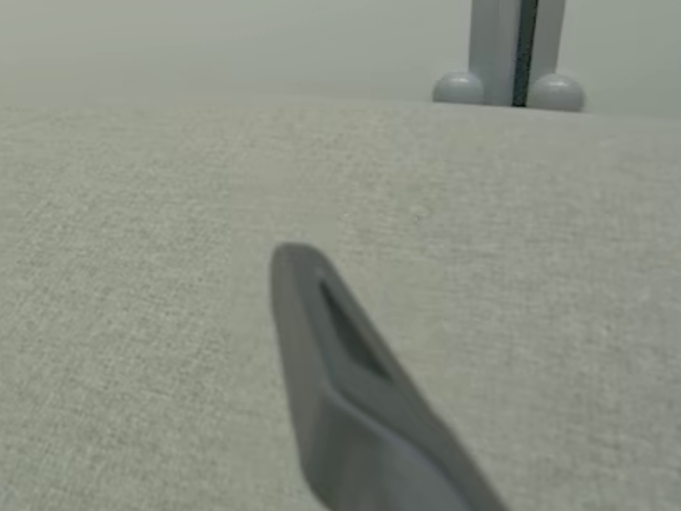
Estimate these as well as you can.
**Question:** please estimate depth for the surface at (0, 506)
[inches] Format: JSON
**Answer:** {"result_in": 8.4}

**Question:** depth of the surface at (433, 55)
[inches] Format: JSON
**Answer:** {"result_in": 27.6}

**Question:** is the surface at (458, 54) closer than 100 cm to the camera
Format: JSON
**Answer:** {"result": true}

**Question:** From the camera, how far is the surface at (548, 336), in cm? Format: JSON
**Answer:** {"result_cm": 27.1}

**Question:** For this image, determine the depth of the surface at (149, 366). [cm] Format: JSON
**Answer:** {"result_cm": 25.7}

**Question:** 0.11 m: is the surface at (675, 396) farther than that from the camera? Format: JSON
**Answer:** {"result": true}

